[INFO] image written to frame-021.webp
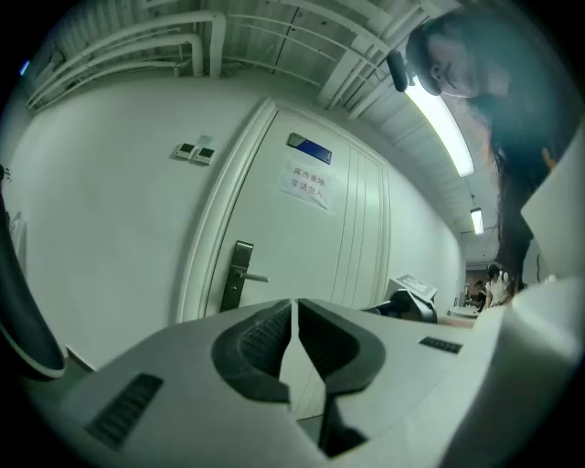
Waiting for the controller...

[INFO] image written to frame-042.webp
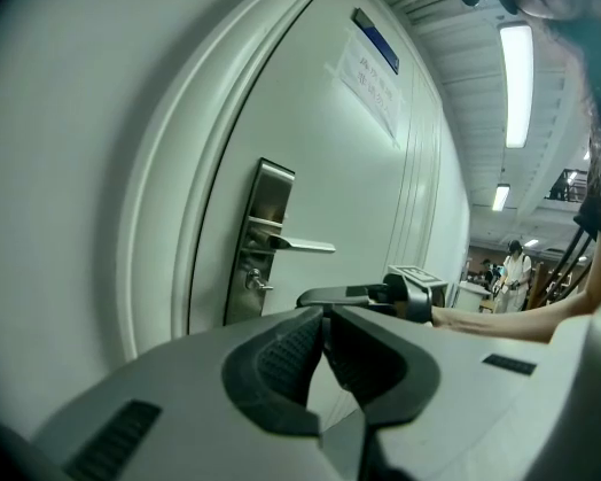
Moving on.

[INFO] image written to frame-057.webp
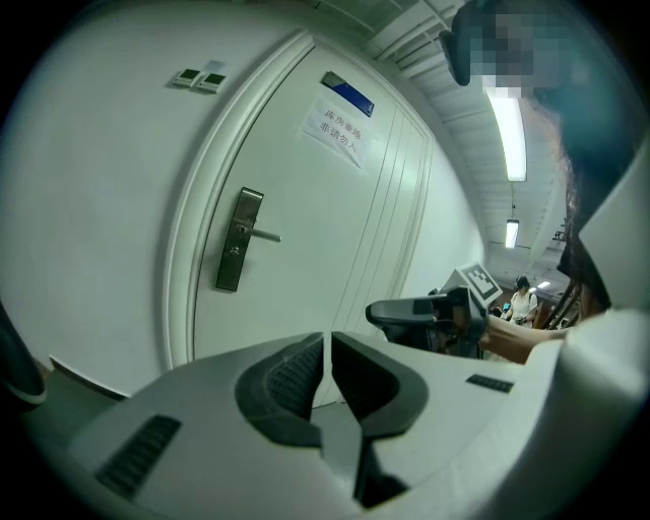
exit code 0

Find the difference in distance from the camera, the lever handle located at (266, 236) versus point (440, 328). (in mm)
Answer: 278 mm
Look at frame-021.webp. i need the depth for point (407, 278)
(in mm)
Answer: 181 mm
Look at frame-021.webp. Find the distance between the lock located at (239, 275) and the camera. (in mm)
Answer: 477 mm
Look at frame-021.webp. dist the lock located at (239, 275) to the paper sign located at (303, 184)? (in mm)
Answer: 535 mm
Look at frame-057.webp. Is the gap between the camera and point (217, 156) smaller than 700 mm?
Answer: yes
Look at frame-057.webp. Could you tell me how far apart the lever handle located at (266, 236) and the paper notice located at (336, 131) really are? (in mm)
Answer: 518 mm
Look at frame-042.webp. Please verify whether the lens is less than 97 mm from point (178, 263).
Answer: no
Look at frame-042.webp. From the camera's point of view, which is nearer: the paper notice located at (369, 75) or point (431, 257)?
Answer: the paper notice located at (369, 75)
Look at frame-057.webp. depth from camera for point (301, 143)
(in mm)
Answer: 474 mm
